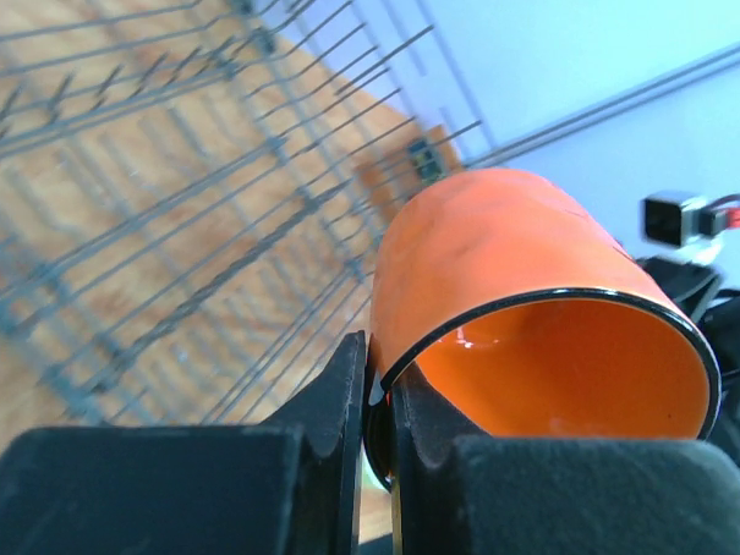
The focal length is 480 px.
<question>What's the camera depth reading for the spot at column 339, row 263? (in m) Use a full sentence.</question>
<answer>The range from the camera to the spot at column 339, row 263 is 0.681 m.</answer>
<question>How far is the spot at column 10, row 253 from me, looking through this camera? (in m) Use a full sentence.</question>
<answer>The image puts the spot at column 10, row 253 at a depth of 0.384 m.</answer>
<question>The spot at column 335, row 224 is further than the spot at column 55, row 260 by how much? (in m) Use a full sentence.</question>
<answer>Subtracting the depth of the spot at column 55, row 260 from that of the spot at column 335, row 224 gives 0.286 m.</answer>
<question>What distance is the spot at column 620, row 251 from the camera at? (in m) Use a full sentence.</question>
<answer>The estimated depth of the spot at column 620, row 251 from the camera is 0.121 m.</answer>
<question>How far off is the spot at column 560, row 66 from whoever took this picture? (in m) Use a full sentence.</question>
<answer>The camera is separated from the spot at column 560, row 66 by 0.811 m.</answer>
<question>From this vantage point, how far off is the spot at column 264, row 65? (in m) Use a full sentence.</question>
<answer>The distance from the camera to the spot at column 264, row 65 comes out to 0.661 m.</answer>
